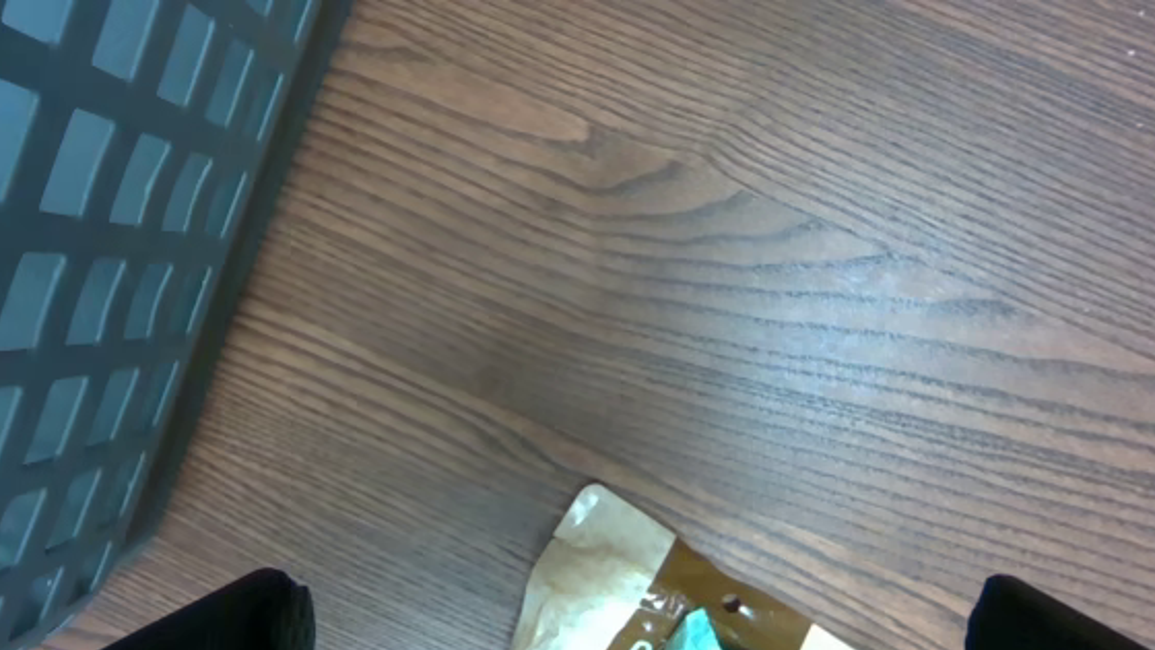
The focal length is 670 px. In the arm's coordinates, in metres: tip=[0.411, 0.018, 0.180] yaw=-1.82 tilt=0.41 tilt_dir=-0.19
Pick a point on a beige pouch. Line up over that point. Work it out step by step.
Beige pouch: at (623, 578)
Spot straight below the gripper: (633, 433)
Offset right in the picture ≈ -0.003 m
Offset up in the picture ≈ -0.057 m
Picture right, in the arm's axes = (cos(yaw), sin(yaw)) = (cos(-1.82), sin(-1.82)) = (-0.247, -0.969)
Picture up, in the arm's axes = (-sin(yaw), cos(yaw)) = (0.969, -0.247)
Move = offset right × picture right + offset up × picture up = -0.003 × (-0.247, -0.969) + (-0.057) × (0.969, -0.247) = (-0.054, 0.017) m
Target = tip + move = (0.411, 0.018) + (-0.054, 0.017) = (0.357, 0.035) m
Length of the move = √((-0.054)² + 0.017²) = 0.057 m
Lined up already (within 0.02 m)? 0.057 ≥ 0.02, so no
